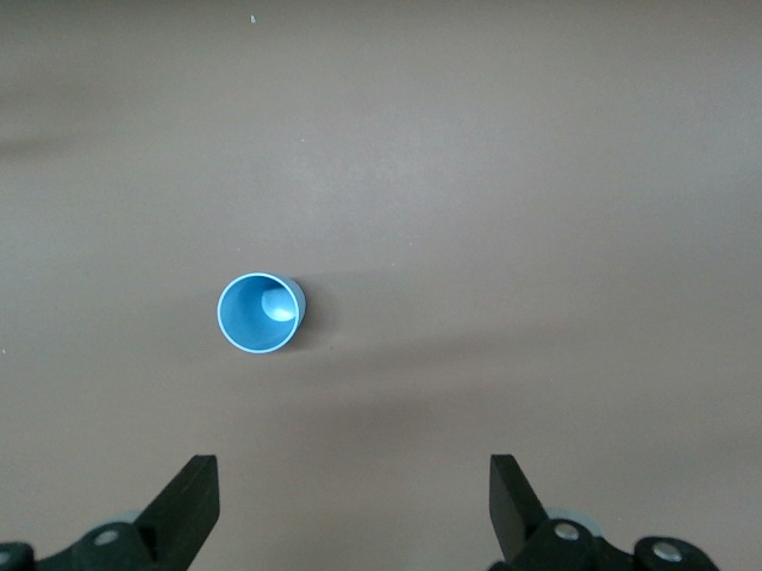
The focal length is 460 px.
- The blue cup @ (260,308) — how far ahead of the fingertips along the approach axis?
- 37 cm along the approach axis.
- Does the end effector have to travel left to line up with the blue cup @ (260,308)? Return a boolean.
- true
